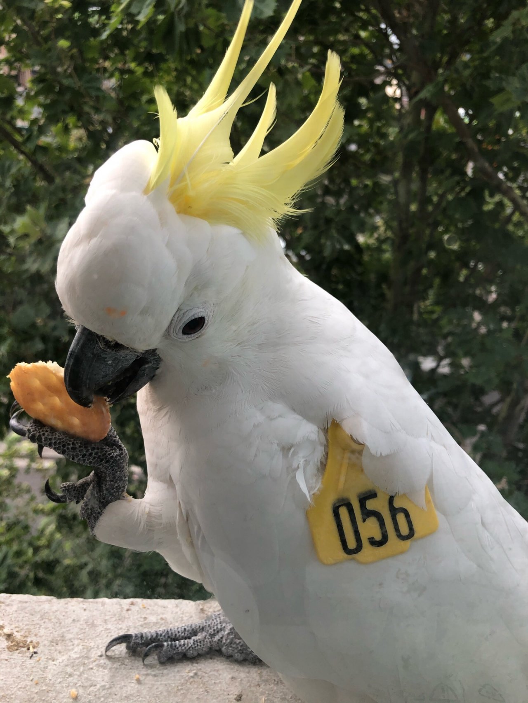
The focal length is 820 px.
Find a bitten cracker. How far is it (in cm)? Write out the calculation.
Location: (57, 401)
Endpoints: (11, 370), (106, 434)
Apparent span = √((106 − 11)² + (434 − 370)²) = 115 px
Real span ≈ 4.8 cm
Distance from the camera = focal length × real span ÷ apparent span = 820 × 4.8 ÷ 115 = 34.2 cm
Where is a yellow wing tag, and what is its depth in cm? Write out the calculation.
Location: (361, 510)
Endpoints: (324, 470), (400, 552)
Apparent span = √((400 − 324)² + (552 − 470)²) = 112 px
Real span ≈ 4.4 cm
Distance from the camera = focal length × real span ÷ apparent span = 820 × 4.4 ÷ 112 = 32.2 cm
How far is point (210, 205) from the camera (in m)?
0.295
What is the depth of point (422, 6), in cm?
50.2
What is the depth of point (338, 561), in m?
0.322
